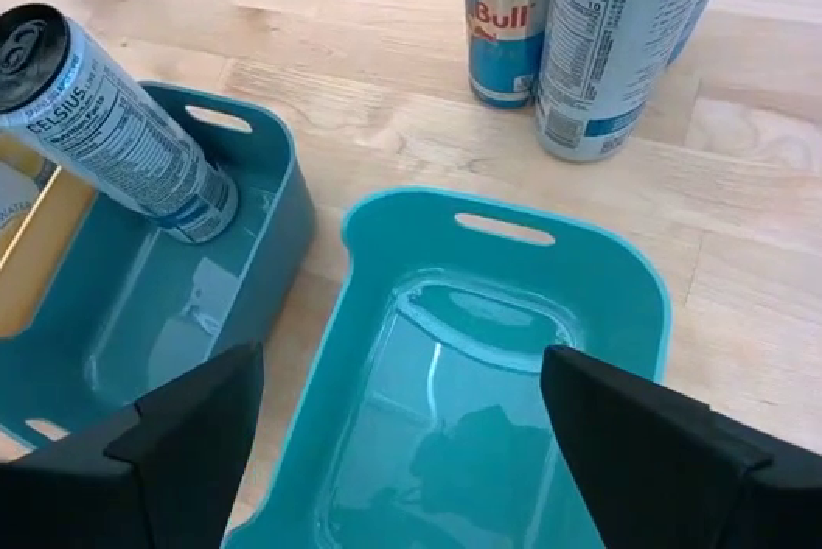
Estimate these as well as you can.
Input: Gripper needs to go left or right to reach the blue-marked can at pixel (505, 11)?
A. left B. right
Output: B.
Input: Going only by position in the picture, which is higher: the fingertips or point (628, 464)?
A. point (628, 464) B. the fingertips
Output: B.
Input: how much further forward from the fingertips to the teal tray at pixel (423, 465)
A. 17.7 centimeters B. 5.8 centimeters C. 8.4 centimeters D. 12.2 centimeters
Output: D.
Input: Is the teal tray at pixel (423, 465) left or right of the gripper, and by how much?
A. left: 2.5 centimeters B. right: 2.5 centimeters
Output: B.
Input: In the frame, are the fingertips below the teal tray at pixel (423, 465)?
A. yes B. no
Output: B.
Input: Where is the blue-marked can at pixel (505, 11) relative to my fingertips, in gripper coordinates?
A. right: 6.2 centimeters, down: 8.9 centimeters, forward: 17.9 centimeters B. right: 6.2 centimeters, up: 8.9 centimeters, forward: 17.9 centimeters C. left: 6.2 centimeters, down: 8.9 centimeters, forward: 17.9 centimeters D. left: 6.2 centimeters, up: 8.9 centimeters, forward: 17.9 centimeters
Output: B.
